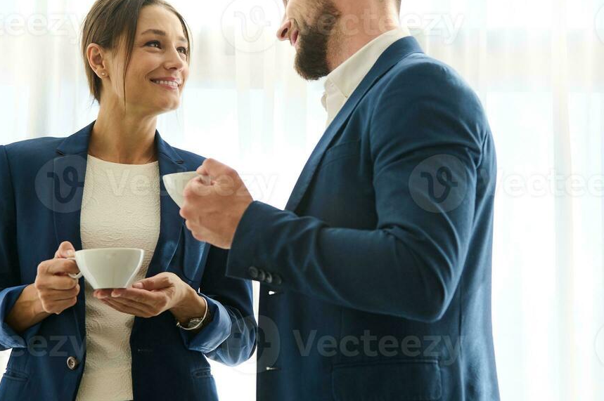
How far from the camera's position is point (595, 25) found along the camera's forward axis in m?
2.26

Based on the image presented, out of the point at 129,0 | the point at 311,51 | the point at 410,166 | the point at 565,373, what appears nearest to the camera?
the point at 410,166

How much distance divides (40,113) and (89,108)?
21 centimetres

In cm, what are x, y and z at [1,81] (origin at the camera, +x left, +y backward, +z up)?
(94, -226, 37)

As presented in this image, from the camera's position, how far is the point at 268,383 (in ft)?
3.80

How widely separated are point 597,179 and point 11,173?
5.48 feet

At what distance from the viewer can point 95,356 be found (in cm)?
144

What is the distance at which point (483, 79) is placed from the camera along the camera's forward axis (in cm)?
221

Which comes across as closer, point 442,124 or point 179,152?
point 442,124

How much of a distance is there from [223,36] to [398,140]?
137 cm

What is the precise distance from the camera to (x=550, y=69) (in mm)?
2239

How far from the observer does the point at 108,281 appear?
1.26 meters

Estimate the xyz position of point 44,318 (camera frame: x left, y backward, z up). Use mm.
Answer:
(503, -1411, -231)

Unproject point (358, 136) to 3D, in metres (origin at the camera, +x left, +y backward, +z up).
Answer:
(-0.09, -1.11, 0.10)

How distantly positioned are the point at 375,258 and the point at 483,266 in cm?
27

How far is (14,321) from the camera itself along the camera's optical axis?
1429 mm

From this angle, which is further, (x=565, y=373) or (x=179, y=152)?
(x=565, y=373)

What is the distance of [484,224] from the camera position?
114 cm

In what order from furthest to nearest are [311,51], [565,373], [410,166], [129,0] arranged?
1. [565,373]
2. [129,0]
3. [311,51]
4. [410,166]

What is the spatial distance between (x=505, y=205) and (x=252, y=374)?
0.92 m

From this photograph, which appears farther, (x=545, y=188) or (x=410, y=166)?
(x=545, y=188)

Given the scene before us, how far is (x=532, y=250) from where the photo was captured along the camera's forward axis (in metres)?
2.21

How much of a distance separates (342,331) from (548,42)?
5.04 ft
